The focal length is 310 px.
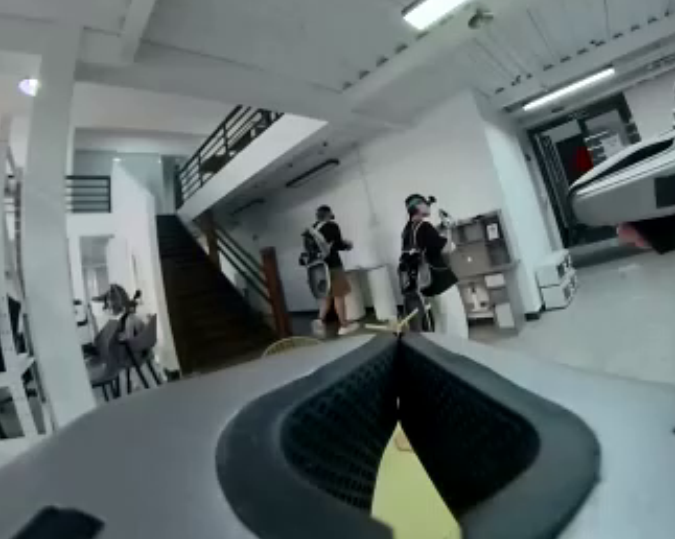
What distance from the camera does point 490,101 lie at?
352.6cm

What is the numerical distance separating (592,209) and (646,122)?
6.08 meters

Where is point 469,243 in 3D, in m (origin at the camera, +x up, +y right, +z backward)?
(0.259, 1.522, -3.479)

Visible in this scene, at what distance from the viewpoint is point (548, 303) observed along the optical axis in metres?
3.27

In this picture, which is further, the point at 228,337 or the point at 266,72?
the point at 228,337

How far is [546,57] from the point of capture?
256.9 cm

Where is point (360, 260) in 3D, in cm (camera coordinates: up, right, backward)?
(13.3, 33.8, -477.4)

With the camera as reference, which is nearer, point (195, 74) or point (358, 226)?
point (195, 74)

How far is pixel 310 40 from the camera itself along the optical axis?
2008 mm

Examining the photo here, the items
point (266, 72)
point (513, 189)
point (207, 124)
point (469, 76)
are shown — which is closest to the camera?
point (266, 72)

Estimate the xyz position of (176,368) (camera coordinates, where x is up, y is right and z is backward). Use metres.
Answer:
(-1.167, -1.804, -3.567)

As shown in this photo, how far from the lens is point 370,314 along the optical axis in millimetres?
4689

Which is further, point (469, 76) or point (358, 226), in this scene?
point (358, 226)

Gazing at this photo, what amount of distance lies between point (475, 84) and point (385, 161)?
160.7cm

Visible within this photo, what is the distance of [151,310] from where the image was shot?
368.0 centimetres

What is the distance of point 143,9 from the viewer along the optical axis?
1.26m

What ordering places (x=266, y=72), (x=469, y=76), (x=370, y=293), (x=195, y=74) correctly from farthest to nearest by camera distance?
(x=370, y=293)
(x=469, y=76)
(x=266, y=72)
(x=195, y=74)

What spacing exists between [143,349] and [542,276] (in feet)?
13.48

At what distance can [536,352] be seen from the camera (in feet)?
8.12

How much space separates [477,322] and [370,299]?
161.4 centimetres

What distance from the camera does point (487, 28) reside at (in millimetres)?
2012

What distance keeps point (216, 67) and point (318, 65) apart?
2.890 feet

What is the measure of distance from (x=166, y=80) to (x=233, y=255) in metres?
3.96
